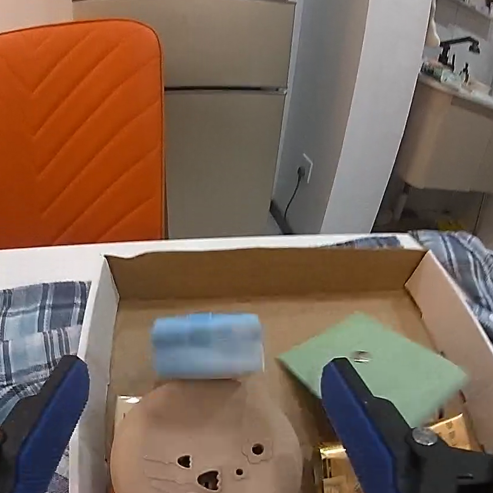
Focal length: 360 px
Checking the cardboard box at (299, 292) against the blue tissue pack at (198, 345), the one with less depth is the blue tissue pack.
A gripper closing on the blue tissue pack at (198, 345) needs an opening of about 3 cm.
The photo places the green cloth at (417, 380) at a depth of 15 cm.
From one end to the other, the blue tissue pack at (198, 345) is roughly 4 cm.
